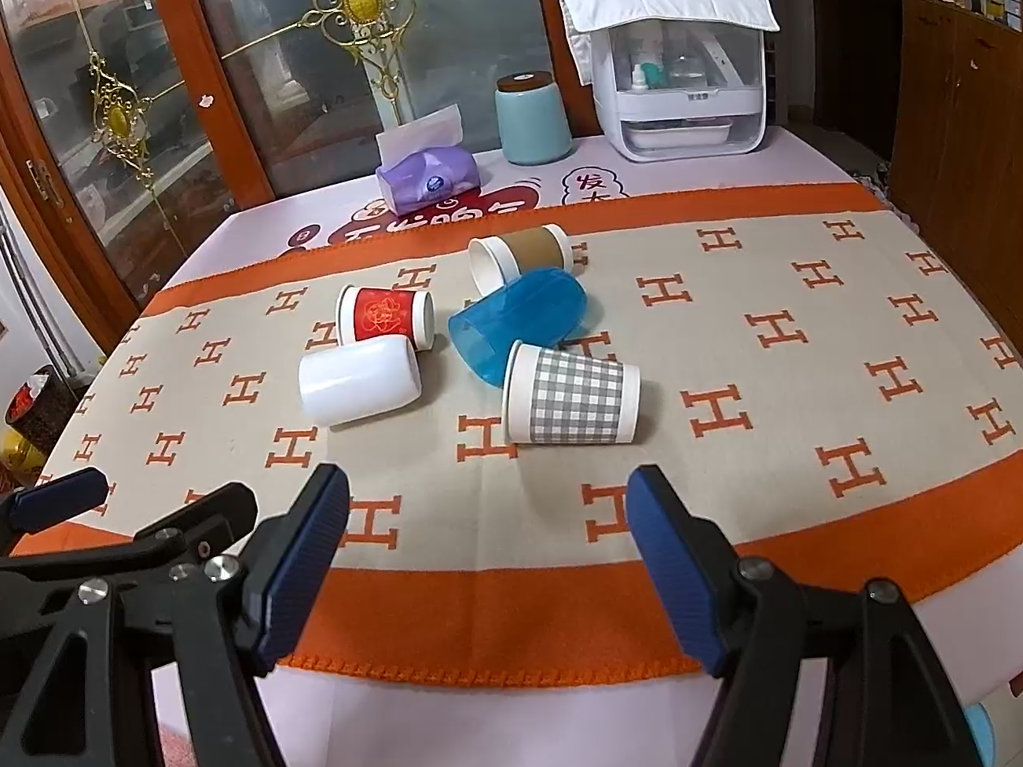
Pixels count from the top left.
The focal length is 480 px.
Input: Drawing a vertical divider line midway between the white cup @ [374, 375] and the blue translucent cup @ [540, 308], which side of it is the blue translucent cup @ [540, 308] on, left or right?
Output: right
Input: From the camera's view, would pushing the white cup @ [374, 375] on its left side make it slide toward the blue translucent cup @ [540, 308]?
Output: yes
